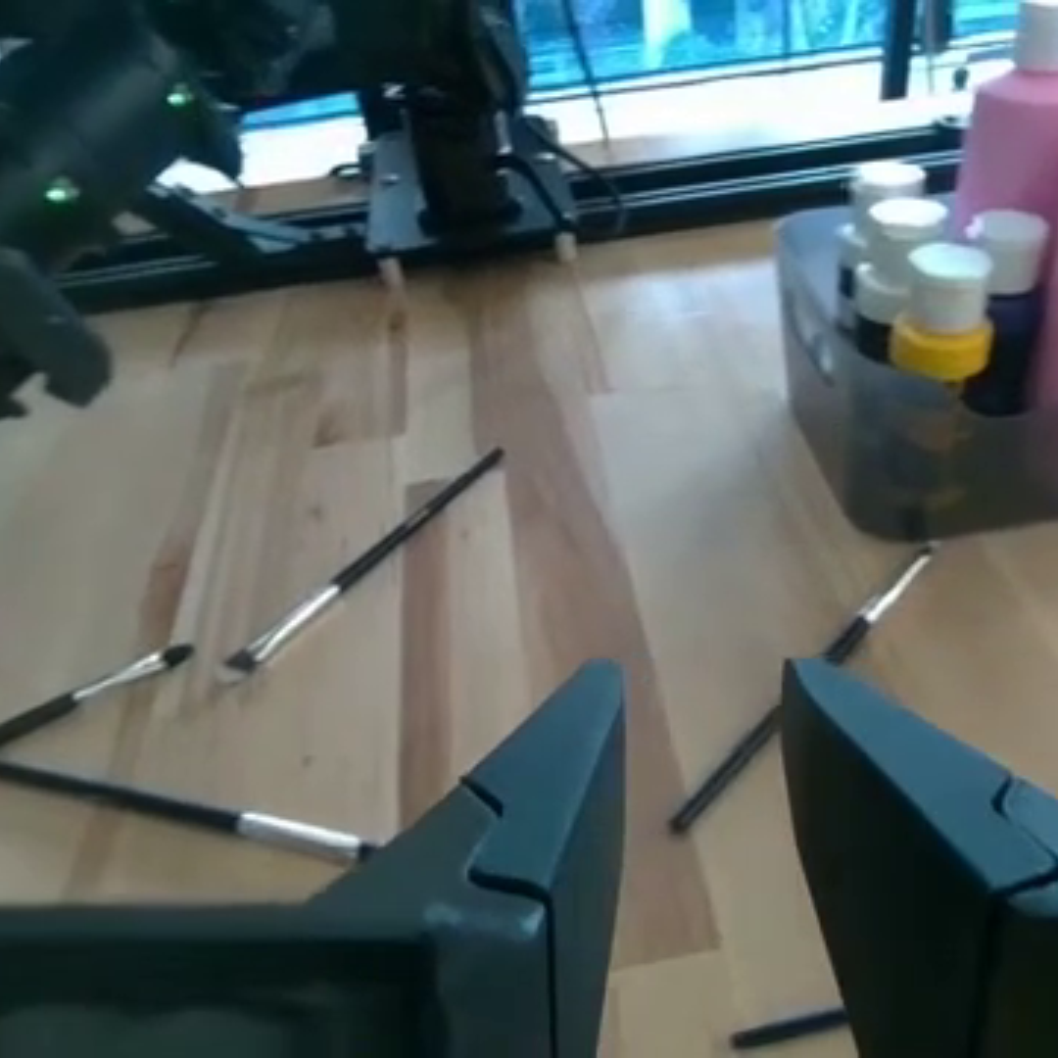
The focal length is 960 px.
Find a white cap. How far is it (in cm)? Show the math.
Pixel: (1009, 233)
Opposite edges: (1008, 210), (1008, 292)
Size in the image = 292 − 210 = 82 px
Physical size ≈ 2.9 cm
Distance from the camera = focal length × physical size ÷ size in the image = 960 × 2.9 ÷ 82 = 34.0 cm
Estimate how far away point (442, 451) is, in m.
0.44
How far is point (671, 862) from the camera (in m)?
0.27
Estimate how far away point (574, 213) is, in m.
0.58
